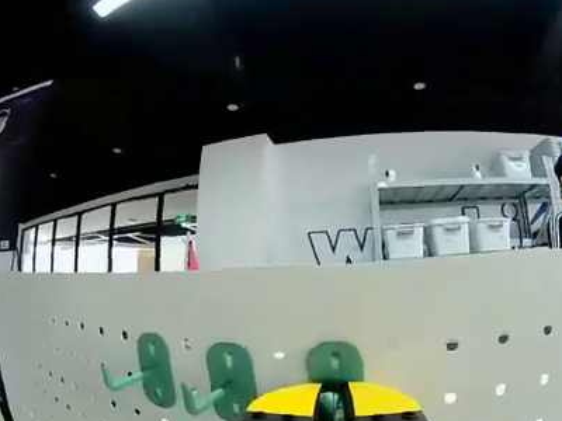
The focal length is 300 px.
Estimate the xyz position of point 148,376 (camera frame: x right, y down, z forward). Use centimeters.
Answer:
(-8.2, 9.3, 14.2)

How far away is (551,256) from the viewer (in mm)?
95

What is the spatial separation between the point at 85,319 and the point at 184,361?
0.10 metres

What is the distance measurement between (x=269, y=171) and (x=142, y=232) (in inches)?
87.83

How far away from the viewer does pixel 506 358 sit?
0.298ft

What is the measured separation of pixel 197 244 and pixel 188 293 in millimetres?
2764

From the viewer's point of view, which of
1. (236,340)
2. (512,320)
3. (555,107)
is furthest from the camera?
(555,107)

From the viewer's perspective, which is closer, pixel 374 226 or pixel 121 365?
pixel 121 365

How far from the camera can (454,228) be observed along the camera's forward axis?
1.81 meters

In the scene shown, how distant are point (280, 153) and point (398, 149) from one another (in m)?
1.17

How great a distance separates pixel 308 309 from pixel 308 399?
0.145 ft

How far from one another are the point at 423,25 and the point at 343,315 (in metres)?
2.36

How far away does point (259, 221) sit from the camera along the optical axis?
8.769 ft

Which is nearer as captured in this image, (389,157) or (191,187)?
(389,157)

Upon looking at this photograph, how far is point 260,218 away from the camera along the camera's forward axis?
2.68 metres

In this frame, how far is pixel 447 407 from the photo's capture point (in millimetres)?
94

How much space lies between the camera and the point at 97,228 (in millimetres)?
4226

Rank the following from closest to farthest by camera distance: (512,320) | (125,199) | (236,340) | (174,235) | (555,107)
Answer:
(512,320)
(236,340)
(555,107)
(174,235)
(125,199)

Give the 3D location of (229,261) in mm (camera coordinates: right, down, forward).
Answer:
(-471, 455, 2648)

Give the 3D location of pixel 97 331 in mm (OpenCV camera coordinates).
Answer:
(-128, 76, 162)

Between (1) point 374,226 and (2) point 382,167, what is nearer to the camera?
(1) point 374,226

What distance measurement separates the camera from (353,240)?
2.54 metres

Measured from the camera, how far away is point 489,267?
104 millimetres
